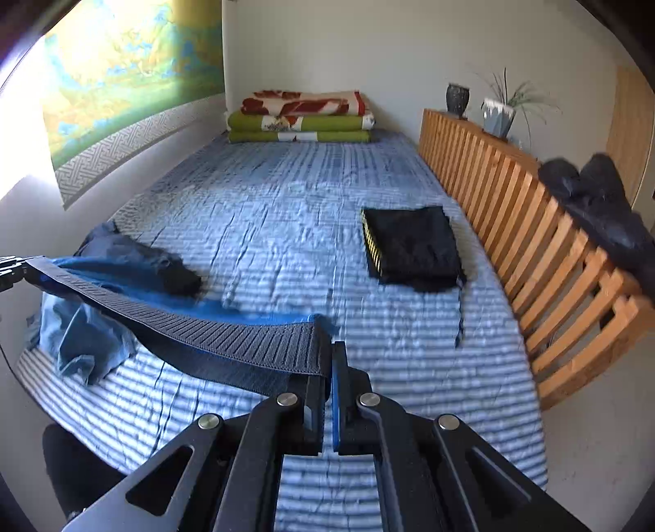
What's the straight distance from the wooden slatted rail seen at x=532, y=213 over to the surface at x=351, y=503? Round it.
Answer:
Approx. 61 centimetres.
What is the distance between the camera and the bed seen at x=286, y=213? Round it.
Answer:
Approx. 66 centimetres.
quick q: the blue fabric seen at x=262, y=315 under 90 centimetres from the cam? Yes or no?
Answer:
Yes.
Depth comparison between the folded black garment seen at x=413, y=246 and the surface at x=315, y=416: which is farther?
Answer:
The folded black garment seen at x=413, y=246.
